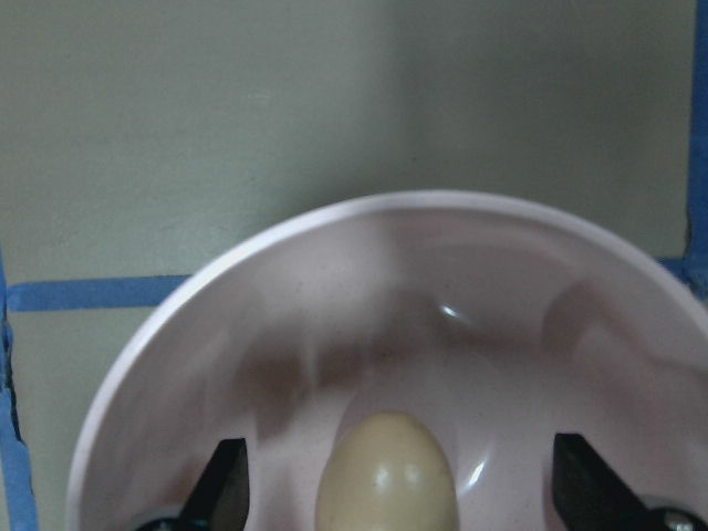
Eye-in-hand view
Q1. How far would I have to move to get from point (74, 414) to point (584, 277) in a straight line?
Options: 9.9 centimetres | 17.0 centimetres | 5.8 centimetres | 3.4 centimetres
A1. 17.0 centimetres

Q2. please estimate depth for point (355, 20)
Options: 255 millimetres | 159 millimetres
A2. 159 millimetres

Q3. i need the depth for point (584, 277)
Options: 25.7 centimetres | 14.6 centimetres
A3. 14.6 centimetres

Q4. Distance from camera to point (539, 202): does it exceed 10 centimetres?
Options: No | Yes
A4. Yes

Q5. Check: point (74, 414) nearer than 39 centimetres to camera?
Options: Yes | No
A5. Yes

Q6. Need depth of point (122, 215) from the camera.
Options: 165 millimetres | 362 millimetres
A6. 165 millimetres

